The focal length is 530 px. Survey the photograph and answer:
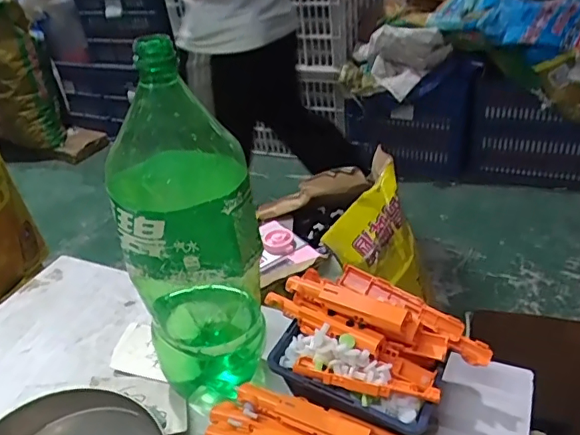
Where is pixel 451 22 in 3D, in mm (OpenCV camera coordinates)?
(394, -475, 1292)

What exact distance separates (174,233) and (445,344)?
0.817 ft

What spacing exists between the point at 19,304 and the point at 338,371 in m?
0.417

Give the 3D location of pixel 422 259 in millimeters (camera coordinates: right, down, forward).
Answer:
(401, 128, 1602)

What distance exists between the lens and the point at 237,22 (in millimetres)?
1116

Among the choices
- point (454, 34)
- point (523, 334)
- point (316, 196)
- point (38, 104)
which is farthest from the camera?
point (38, 104)

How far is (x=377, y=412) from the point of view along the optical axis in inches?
16.58

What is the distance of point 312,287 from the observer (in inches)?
19.39

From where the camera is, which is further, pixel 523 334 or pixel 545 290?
pixel 545 290

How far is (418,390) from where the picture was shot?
1.425 ft

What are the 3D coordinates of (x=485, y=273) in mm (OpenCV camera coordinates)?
(579, 166, 1564)

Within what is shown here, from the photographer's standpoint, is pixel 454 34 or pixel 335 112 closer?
pixel 454 34

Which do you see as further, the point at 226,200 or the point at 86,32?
the point at 86,32

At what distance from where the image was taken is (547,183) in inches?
70.71

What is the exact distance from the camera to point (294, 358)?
18.14 inches

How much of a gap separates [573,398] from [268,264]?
2.569 ft

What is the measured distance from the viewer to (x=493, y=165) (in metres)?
1.838

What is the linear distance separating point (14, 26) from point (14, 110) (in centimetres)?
34.8

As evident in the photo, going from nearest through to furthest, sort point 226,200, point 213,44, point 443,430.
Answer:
point 226,200 → point 443,430 → point 213,44

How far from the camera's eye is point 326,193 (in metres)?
0.832

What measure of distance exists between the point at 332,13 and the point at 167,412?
1.388 meters

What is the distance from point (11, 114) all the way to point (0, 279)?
1303 millimetres

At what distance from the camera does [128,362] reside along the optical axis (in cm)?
54.5
